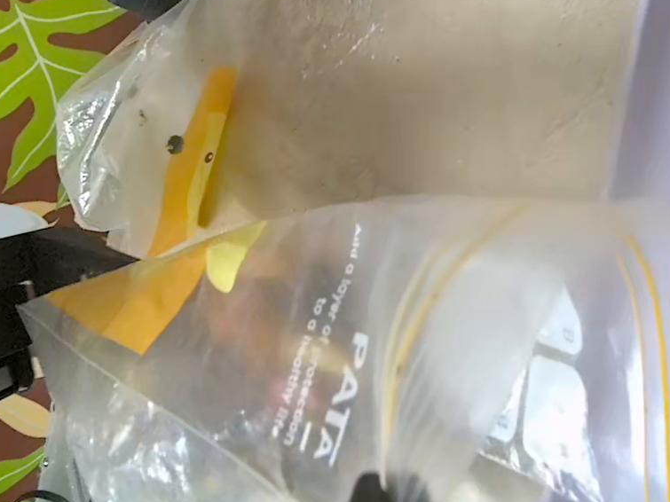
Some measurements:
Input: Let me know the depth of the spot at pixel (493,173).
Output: about 214 mm
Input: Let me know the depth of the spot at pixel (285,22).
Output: about 351 mm
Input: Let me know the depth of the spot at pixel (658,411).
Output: about 159 mm
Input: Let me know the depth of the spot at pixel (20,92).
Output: about 606 mm
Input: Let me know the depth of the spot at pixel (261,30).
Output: about 379 mm
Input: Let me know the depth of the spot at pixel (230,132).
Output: about 410 mm
